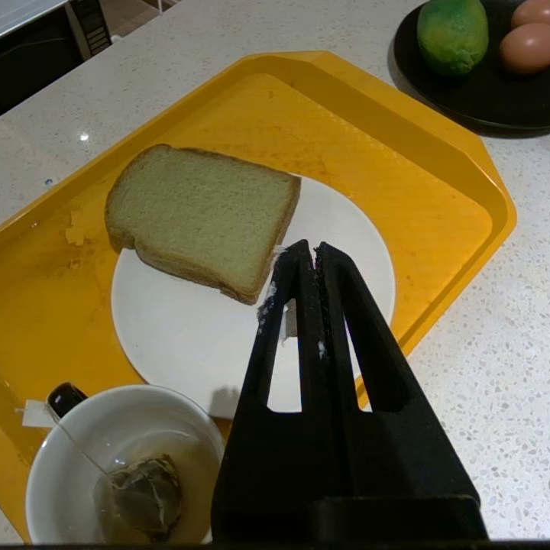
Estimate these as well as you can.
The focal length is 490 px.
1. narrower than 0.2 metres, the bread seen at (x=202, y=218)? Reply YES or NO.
YES
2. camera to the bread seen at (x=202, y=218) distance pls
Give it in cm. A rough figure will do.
37 centimetres, roughly.
